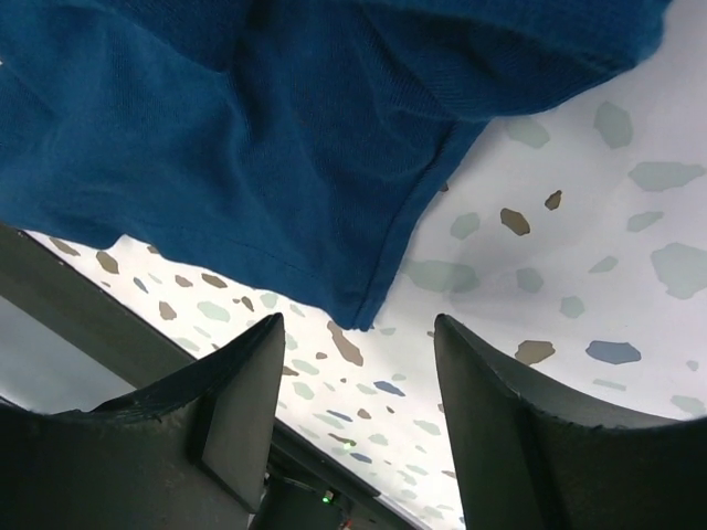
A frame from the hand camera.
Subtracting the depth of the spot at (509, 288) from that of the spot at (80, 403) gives 13.0 inches.
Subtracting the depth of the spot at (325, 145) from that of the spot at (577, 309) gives 1.1 inches.
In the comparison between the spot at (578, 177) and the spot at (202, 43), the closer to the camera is the spot at (202, 43).
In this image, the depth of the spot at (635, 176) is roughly 4.0 inches.
